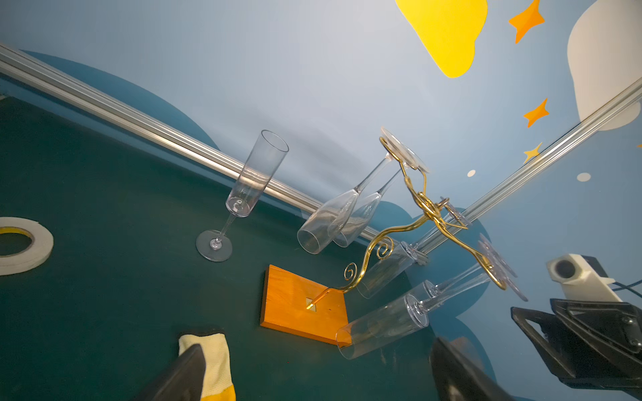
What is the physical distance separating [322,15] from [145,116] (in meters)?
0.374

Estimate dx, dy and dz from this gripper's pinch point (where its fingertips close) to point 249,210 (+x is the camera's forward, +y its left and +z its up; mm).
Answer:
(281, 113, 62)

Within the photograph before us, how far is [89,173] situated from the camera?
0.370 metres

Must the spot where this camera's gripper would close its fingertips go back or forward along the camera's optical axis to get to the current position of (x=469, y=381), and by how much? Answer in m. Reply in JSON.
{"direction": "back", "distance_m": 0.025}

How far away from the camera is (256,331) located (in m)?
0.385

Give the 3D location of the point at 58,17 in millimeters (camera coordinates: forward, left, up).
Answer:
(332, 378, 278)

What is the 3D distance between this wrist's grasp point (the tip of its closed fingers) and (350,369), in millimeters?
440

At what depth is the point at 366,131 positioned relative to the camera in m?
0.544

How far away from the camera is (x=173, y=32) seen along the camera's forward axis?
366 mm

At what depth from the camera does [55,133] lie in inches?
14.81

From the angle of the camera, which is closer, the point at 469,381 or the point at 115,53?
the point at 469,381

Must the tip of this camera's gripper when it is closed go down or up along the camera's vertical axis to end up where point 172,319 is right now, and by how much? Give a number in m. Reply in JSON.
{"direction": "down", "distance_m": 0.083}

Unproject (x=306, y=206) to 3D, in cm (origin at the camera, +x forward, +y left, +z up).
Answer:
(63.3, 3.0, 3.0)

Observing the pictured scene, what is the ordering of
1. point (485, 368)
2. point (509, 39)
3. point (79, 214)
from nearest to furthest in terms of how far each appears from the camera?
point (79, 214), point (509, 39), point (485, 368)

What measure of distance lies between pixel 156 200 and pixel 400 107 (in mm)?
538

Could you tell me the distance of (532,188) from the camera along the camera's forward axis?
0.692 meters

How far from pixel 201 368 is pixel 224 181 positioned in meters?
0.514

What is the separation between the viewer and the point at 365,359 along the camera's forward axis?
500 millimetres

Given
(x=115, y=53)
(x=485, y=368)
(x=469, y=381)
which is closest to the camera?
(x=469, y=381)

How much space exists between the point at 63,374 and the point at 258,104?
1.516 feet

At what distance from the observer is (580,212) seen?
60.1 centimetres

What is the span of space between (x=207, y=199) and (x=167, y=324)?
0.827ft

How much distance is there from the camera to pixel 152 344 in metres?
0.292

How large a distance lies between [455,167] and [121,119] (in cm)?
81.0

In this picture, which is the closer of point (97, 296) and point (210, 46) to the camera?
point (97, 296)

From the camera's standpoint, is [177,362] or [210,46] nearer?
[177,362]

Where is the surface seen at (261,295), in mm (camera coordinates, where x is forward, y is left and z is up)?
(433, 105, -138)
